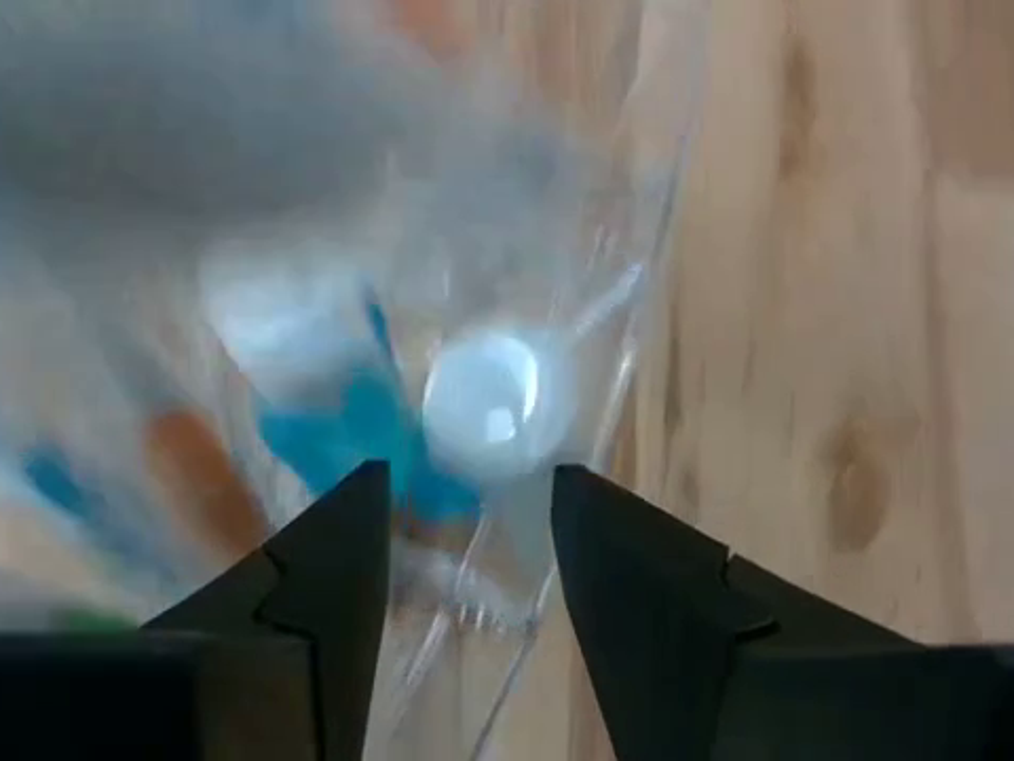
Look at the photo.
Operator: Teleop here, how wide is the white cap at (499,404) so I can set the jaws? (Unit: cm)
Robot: It measures about 4.4 cm.
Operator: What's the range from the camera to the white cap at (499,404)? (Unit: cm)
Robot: Somewhere near 19.8 cm.
